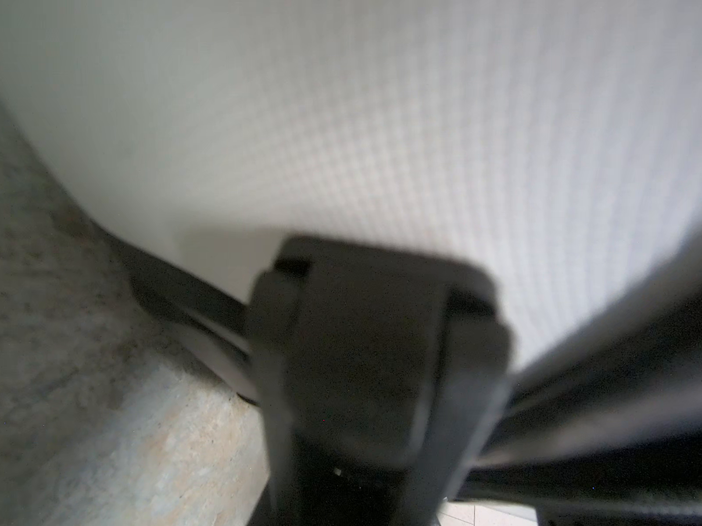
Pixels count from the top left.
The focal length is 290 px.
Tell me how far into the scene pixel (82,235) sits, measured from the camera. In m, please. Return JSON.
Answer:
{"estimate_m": 0.060}
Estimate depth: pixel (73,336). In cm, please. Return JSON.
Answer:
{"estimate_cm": 6.0}
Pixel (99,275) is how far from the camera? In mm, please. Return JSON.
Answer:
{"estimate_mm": 64}
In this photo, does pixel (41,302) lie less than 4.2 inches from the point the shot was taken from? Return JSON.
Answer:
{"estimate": true}
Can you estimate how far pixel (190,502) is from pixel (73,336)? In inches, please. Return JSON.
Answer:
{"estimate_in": 3.6}
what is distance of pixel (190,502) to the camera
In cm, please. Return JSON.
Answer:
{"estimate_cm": 11.0}
